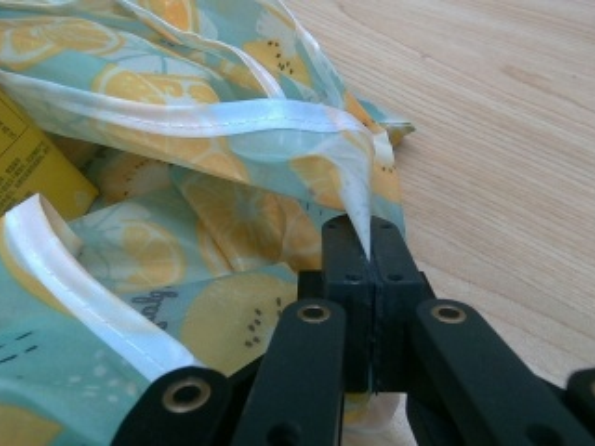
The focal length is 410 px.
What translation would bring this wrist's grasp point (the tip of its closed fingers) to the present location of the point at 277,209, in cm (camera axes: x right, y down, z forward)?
(-2.2, -1.1, 2.4)

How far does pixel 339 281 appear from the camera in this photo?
7.8cm

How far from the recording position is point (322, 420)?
0.159 feet

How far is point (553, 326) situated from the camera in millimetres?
120

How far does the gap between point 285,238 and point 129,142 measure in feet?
0.176

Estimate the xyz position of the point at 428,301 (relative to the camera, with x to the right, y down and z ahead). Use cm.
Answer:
(2.4, 1.4, 7.2)

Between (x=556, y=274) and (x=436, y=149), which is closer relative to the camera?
(x=556, y=274)

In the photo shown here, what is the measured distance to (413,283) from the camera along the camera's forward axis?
0.075 m

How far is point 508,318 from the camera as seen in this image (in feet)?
0.404

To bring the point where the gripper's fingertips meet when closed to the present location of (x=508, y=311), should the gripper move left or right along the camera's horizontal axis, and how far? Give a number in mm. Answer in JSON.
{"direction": "right", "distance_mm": 52}

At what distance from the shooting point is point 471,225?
140mm

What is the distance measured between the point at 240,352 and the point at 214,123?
60 mm

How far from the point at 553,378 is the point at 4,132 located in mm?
177

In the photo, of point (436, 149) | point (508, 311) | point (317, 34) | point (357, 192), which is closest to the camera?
point (357, 192)

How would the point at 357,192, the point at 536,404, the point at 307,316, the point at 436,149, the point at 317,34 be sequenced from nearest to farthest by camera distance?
the point at 536,404 → the point at 307,316 → the point at 357,192 → the point at 436,149 → the point at 317,34

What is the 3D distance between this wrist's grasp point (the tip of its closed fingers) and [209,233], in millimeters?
51

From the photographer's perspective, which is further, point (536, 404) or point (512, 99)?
point (512, 99)

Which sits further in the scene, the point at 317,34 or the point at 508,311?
the point at 317,34

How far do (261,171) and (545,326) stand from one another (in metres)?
0.099

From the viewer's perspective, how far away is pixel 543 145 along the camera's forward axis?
153 mm

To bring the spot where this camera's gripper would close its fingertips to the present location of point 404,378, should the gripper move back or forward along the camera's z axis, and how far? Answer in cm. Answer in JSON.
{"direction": "back", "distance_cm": 3.4}

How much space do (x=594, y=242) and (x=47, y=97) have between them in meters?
0.174

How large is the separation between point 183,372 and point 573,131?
16.9cm

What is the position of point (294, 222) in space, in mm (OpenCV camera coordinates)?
(-1, 0, 132)

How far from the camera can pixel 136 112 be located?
11.0 cm

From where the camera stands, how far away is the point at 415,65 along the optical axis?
0.597 feet

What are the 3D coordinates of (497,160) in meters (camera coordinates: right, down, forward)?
(0.078, -0.024, 0.152)
